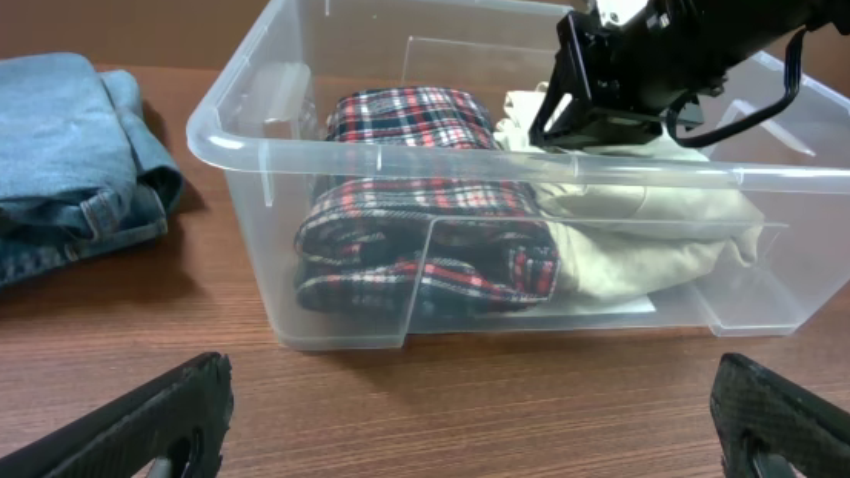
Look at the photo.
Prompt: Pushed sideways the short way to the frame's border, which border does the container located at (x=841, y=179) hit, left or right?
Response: Right

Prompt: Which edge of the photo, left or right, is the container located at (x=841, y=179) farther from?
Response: Left

